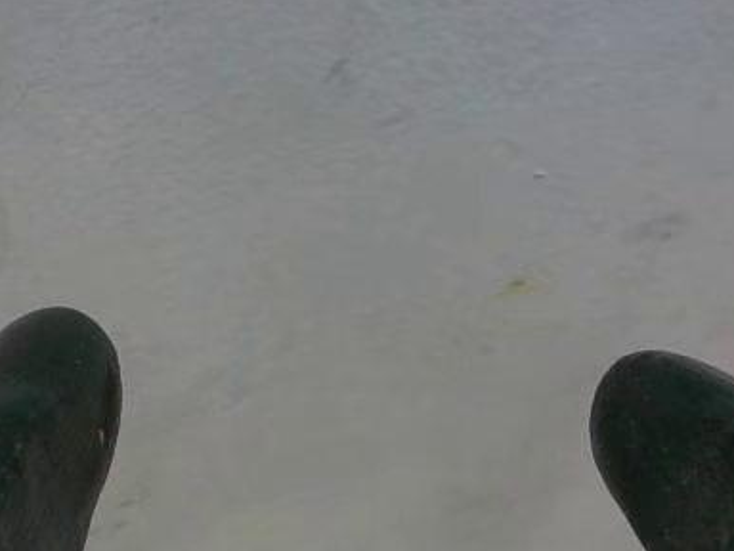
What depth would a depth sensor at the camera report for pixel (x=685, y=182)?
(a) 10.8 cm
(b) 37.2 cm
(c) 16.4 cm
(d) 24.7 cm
(b) 37.2 cm
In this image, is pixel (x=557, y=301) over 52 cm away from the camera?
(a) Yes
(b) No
(b) No
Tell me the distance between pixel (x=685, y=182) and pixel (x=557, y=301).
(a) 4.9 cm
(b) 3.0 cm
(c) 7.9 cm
(c) 7.9 cm
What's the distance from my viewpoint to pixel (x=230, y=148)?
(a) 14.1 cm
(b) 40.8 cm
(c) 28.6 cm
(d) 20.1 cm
(c) 28.6 cm
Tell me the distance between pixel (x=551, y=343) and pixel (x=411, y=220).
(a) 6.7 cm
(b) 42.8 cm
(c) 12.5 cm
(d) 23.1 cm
(c) 12.5 cm
